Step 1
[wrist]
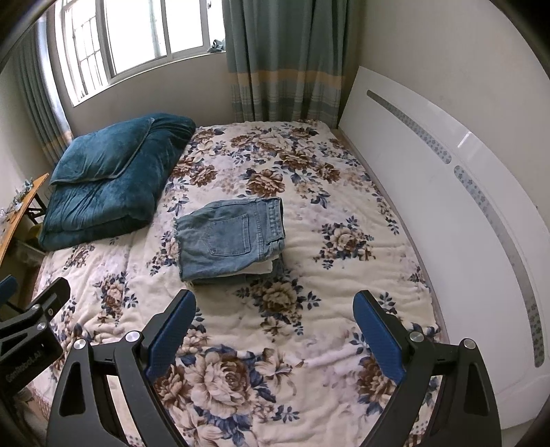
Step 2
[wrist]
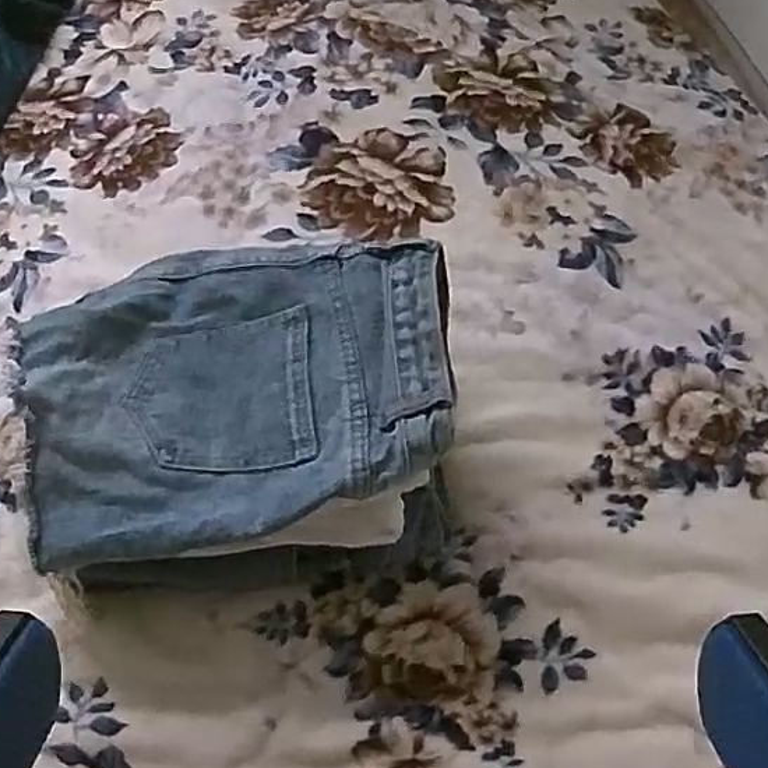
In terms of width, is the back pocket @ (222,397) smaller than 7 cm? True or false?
False.
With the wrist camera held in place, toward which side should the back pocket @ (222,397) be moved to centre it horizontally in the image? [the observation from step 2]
Right.
